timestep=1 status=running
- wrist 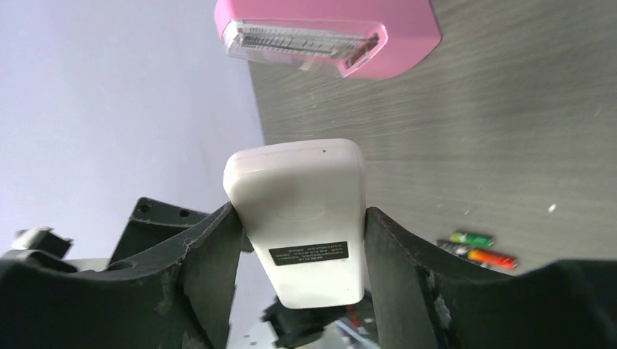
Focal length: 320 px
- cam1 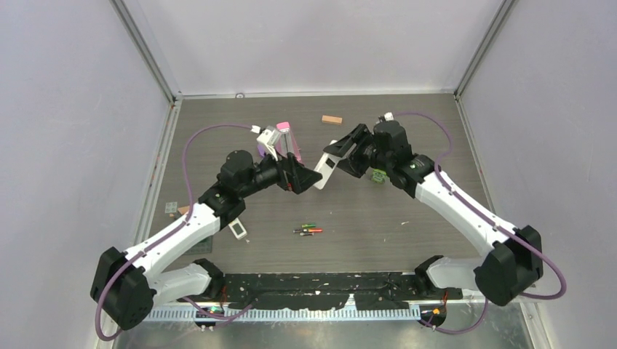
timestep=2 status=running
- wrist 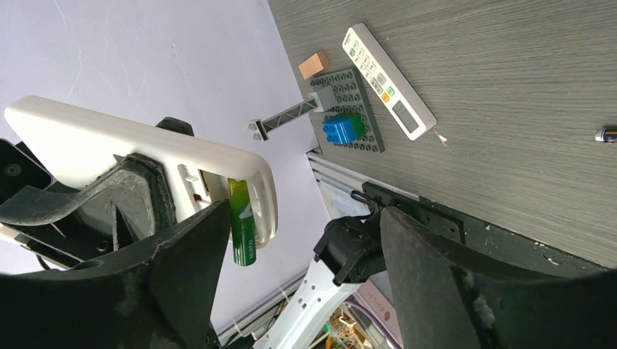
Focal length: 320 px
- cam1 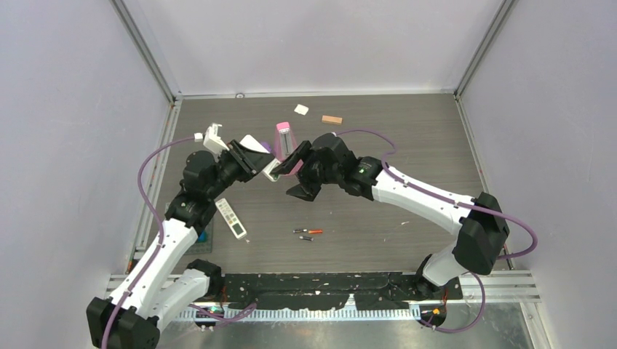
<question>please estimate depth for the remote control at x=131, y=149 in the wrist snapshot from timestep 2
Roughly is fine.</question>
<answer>Depth: 126 mm.</answer>
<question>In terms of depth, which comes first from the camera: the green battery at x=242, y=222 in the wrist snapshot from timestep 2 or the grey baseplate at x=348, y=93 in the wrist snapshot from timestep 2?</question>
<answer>Closer: the green battery</answer>
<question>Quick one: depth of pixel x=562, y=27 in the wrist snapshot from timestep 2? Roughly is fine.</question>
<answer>Approximately 209 mm.</answer>
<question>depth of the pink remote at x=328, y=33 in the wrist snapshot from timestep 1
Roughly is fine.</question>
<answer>I'd estimate 269 mm.</answer>
